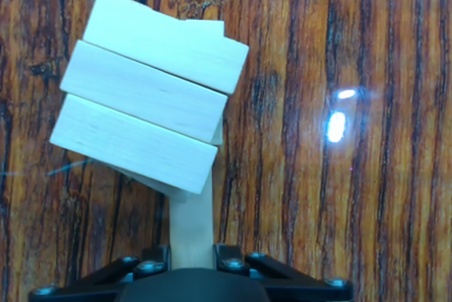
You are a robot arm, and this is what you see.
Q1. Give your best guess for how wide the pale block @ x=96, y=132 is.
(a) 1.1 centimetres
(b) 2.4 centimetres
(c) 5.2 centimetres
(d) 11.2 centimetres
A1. (b) 2.4 centimetres

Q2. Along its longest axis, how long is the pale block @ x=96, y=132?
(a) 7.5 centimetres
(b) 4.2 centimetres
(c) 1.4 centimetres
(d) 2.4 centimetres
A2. (a) 7.5 centimetres

